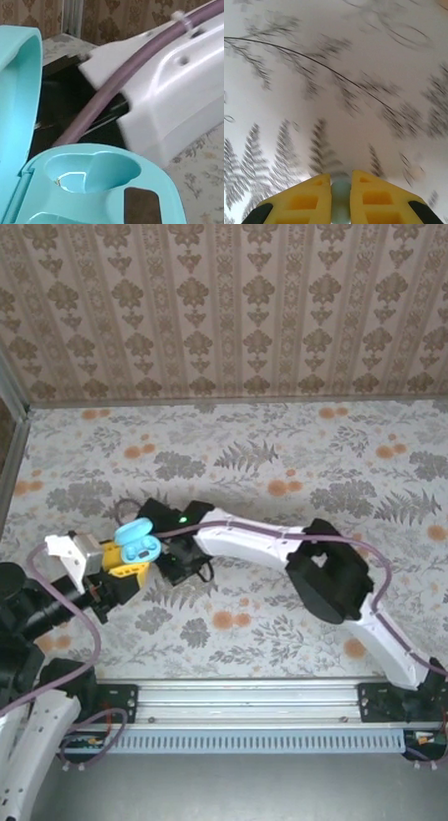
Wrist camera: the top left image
What's the depth of the spot at pixel (86, 204) in this frame? 8.5 centimetres
What's the depth of the spot at pixel (115, 117) in this frame? 17.1 centimetres
What's the depth of the spot at pixel (55, 196) in this frame? 8.6 centimetres
What's the depth of the spot at pixel (83, 200) in this frame? 8.6 centimetres
What's the depth of the spot at pixel (89, 27) in this frame? 105.4 centimetres
What's the depth of the spot at pixel (145, 77) in this frame? 18.1 centimetres
